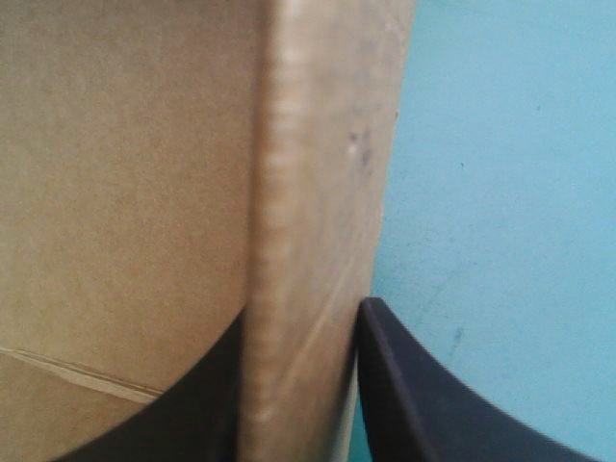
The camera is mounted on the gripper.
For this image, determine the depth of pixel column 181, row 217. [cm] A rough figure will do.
17 centimeters.
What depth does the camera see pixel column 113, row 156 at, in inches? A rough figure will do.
6 inches.
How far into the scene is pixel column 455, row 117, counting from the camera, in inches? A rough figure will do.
17 inches.
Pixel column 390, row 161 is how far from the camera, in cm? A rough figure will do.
43 centimeters.
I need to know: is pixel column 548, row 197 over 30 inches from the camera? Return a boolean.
False
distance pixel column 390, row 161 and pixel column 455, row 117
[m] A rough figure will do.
0.07 meters.
